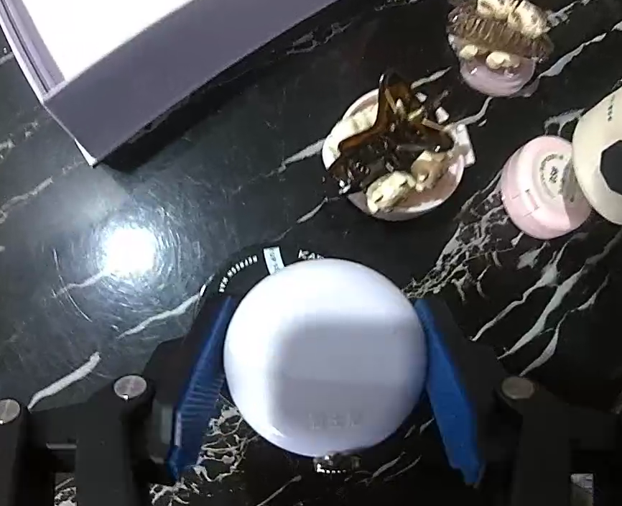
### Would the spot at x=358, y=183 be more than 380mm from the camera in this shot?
no

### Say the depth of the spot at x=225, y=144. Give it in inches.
Estimated at 7.9in.

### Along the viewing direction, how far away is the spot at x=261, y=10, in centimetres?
Approximately 18.4cm.

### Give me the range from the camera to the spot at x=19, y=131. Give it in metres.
The camera is 0.193m from the spot at x=19, y=131.

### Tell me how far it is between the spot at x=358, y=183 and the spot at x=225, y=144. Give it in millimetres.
About 72mm apart.

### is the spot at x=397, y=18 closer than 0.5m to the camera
yes

